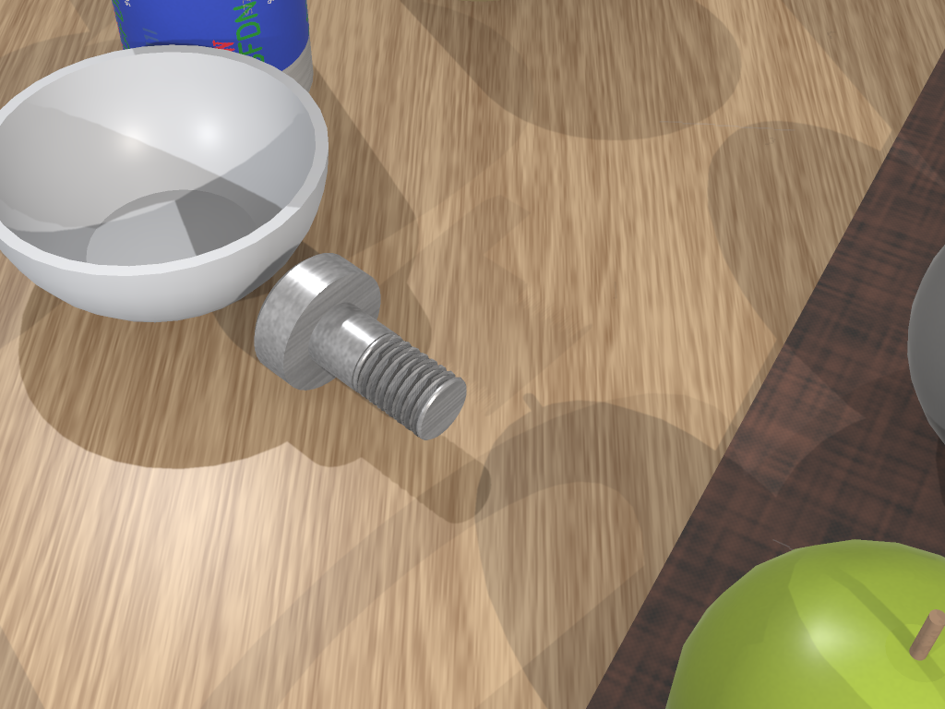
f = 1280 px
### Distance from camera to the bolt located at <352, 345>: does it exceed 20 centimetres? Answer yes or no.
yes

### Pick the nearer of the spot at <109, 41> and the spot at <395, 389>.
the spot at <395, 389>

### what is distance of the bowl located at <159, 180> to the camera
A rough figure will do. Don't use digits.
thirty-three centimetres

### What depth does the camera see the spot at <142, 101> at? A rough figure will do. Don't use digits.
thirty-three centimetres

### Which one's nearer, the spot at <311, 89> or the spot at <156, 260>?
the spot at <156, 260>

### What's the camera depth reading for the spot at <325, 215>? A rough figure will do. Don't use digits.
thirty-three centimetres

